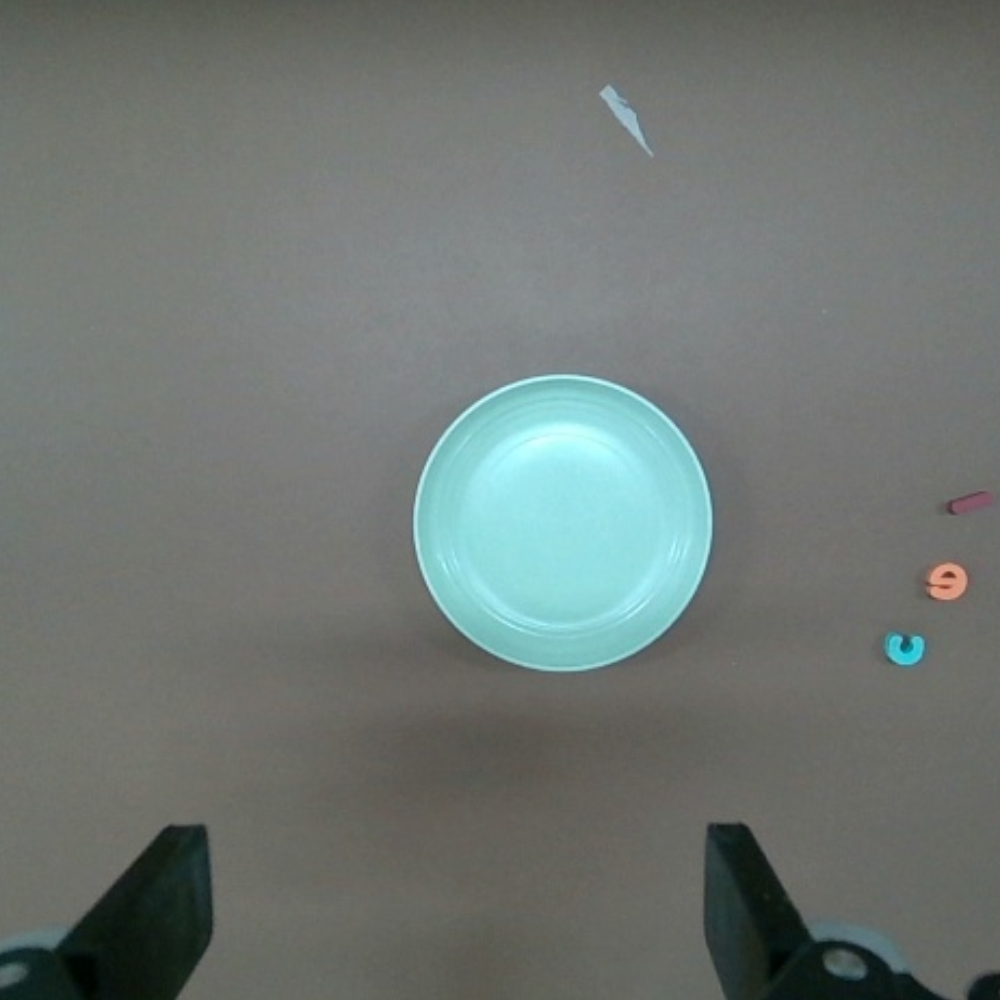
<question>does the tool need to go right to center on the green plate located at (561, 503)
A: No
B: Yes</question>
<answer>B: Yes</answer>
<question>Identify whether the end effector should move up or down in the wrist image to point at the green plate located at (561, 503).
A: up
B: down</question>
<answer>A: up</answer>
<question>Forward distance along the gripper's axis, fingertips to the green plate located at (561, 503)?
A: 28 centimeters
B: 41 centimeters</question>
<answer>B: 41 centimeters</answer>
